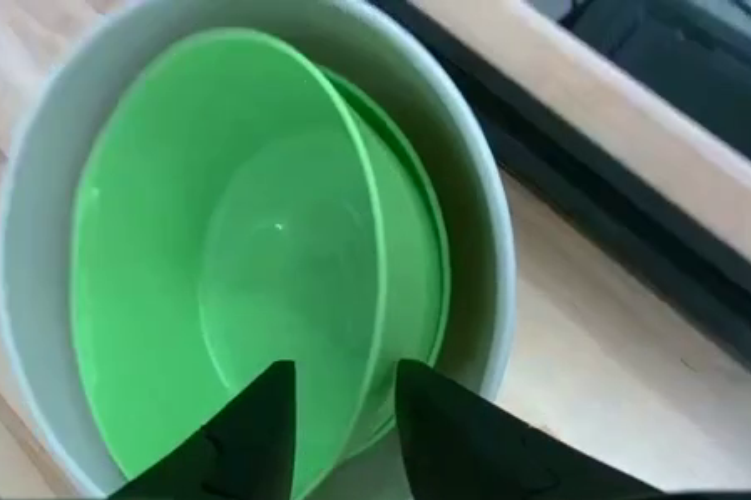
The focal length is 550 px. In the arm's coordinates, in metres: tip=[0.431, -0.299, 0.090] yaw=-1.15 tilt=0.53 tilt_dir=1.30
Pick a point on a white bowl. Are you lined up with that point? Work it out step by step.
White bowl: pixel (345, 34)
Spot straight below the gripper: (361, 391)
Offset right in the image ~ -0.008 m
Offset up in the image ~ 0.078 m
Image right, in the arm's axes = (cos(yaw), sin(yaw)) = (cos(-1.15), sin(-1.15)) = (0.408, -0.913)
Image up, in the arm's axes = (-sin(yaw), cos(yaw)) = (0.913, 0.408)
Move = offset right * image right + offset up * image up = -0.008 * (0.408, -0.913) + 0.078 * (0.913, 0.408) = (0.068, 0.039) m
New position = tip + move = (0.431, -0.299) + (0.068, 0.039) = (0.499, -0.260) m
Length of the move = sqrt(0.068**2 + 0.039**2) = 0.078 m
Lined up (within 0.02 m)? 0.078 >= 0.02, so no
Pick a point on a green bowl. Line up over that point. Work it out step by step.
Green bowl: pixel (248, 256)
Spot straight below the gripper: (361, 391)
Offset right in the image ~ -0.055 m
Offset up in the image ~ 0.030 m
Image right, in the arm's axes = (cos(yaw), sin(yaw)) = (cos(-1.15), sin(-1.15)) = (0.408, -0.913)
Image up, in the arm's axes = (-sin(yaw), cos(yaw)) = (0.913, 0.408)
Move = offset right * image right + offset up * image up = -0.055 * (0.408, -0.913) + 0.030 * (0.913, 0.408) = (0.005, 0.062) m
New position = tip + move = (0.431, -0.299) + (0.005, 0.062) = (0.436, -0.237) m
Length of the move = sqrt(0.005**2 + 0.062**2) = 0.062 m
Lined up before moving (within 0.02 m)? 0.062 >= 0.02, so no
